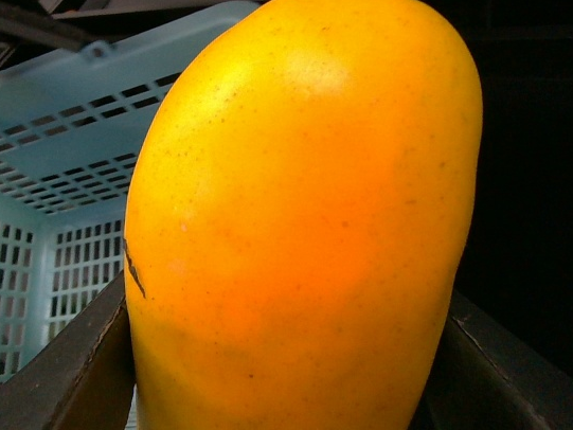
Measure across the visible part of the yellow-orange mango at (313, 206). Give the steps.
Real size ≈ 5.8 cm
Endpoints: (127, 206), (471, 206)
Apparent size = 471 − 127 = 344 px
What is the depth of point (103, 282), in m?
0.430
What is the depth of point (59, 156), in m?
0.372
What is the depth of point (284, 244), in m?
0.061
